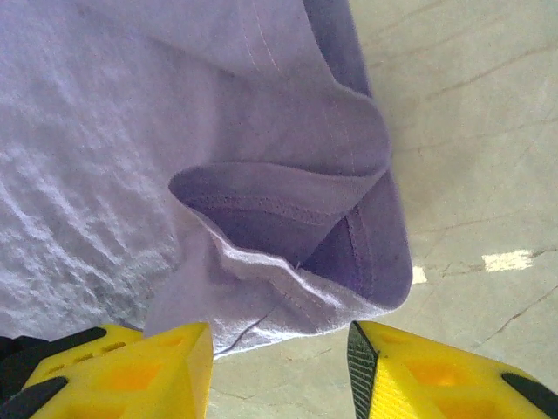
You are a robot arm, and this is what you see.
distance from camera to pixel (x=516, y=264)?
roughly 12.2cm
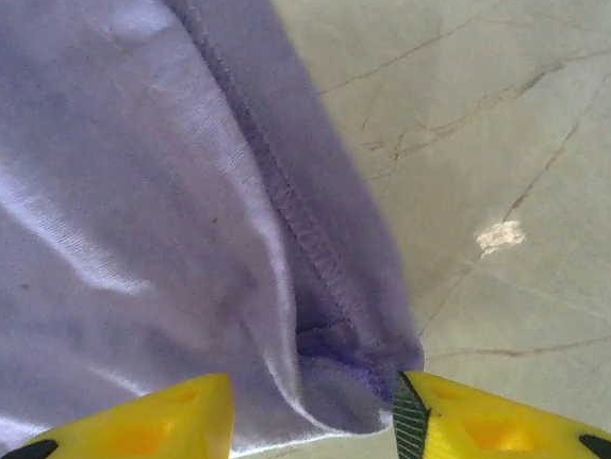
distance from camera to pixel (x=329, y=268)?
roughly 10.4cm
